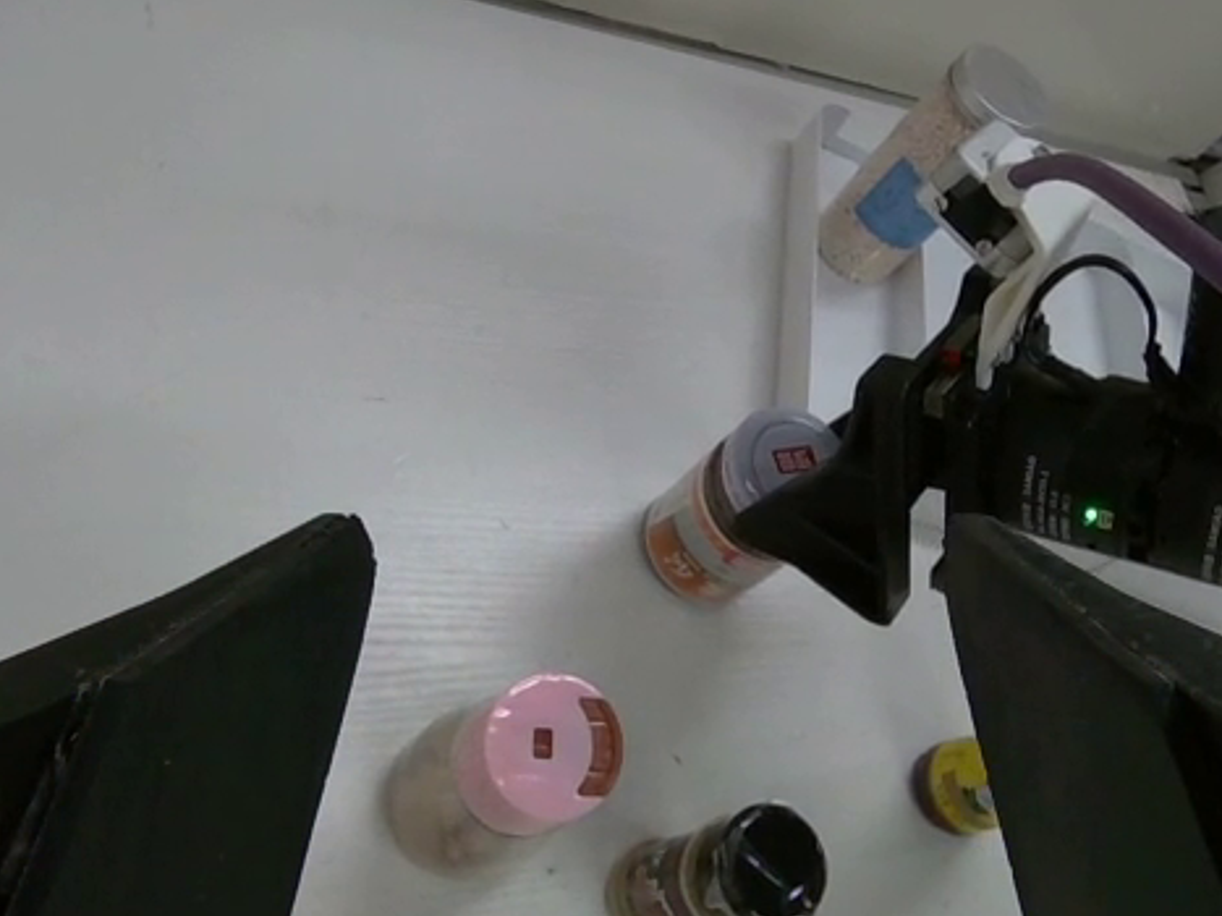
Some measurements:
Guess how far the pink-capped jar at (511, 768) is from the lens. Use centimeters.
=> Roughly 31.0 centimeters
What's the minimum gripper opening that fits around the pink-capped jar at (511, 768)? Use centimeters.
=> Roughly 4.6 centimeters
